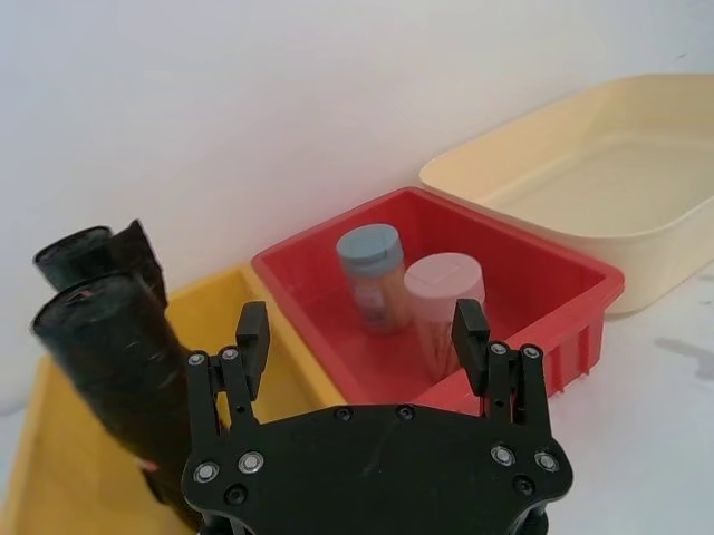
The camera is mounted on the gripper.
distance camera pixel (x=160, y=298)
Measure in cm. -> About 28.2 cm.
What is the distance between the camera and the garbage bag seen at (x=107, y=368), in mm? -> About 186 mm.
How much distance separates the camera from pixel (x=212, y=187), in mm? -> About 412 mm.
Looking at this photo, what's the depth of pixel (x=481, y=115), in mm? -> About 519 mm.
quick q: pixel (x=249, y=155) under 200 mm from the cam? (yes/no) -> No.
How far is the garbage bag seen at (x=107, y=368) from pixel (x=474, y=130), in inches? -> About 18.3 in.
